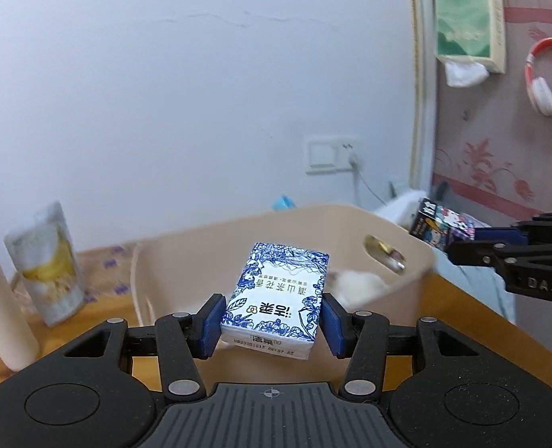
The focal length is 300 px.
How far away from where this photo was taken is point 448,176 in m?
0.768

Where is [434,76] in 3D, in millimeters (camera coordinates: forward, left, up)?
(707, -465, 434)

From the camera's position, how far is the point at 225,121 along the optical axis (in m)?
0.582

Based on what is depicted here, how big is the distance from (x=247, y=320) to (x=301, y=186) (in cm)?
60.9

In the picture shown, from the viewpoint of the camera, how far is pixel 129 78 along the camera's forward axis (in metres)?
0.467

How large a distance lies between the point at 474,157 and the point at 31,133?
3.428 ft

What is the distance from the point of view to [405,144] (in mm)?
824

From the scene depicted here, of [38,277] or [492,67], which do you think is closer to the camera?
[38,277]

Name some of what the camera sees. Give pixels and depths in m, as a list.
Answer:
- beige bin (354, 227): 0.409 m
- blue-and-white tissue pack (276, 299): 0.138 m
- wooden table (474, 327): 0.320 m
- banana snack pouch (47, 263): 0.325 m
- green tissue box (466, 15): 0.468 m

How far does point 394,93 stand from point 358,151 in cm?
21.3

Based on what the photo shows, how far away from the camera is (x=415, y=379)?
0.059 metres

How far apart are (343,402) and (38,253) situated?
1.400 ft

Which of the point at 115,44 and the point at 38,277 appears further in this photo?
the point at 115,44

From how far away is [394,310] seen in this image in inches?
9.67

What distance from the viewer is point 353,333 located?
0.102 m

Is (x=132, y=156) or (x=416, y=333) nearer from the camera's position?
(x=416, y=333)

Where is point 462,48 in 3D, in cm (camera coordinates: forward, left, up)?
(51.6, -44.3, 41.9)

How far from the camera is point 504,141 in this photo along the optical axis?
57.4 cm
